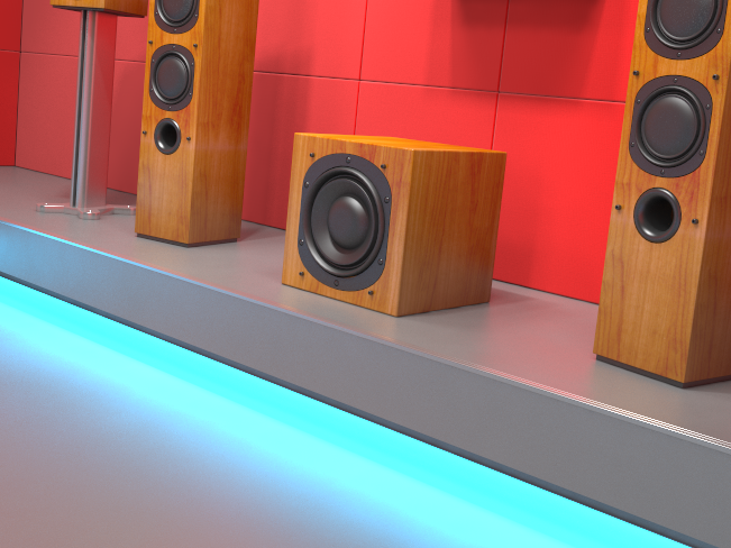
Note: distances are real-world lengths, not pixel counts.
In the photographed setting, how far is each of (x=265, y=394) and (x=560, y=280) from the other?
31.9 inches

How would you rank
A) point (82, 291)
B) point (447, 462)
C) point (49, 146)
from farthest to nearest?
1. point (49, 146)
2. point (82, 291)
3. point (447, 462)

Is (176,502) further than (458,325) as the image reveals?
No

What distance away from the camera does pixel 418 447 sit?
209 cm

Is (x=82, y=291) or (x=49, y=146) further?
(x=49, y=146)

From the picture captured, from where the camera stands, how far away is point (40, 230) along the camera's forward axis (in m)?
2.75

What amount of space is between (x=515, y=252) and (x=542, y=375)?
89 centimetres

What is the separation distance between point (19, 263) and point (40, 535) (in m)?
1.44

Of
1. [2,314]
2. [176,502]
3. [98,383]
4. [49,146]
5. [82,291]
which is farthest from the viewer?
[49,146]

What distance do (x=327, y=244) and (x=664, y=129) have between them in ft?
2.64

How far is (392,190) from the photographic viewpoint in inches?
83.1

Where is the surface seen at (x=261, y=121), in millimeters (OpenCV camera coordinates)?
(-345, -503, 3263)

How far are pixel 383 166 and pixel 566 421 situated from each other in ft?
2.33

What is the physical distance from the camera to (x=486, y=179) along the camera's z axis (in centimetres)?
228

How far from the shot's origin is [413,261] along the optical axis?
2.14 m

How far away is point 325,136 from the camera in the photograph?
7.36 feet

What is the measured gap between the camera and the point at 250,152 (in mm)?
3307

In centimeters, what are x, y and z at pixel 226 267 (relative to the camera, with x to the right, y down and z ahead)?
(-35, -2, 250)

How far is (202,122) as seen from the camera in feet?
8.78

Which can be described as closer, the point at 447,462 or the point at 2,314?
the point at 447,462

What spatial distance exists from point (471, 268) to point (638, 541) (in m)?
0.76

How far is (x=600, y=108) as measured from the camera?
2.45 metres

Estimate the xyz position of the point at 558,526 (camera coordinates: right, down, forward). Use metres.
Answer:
(0.34, 0.44, 1.78)
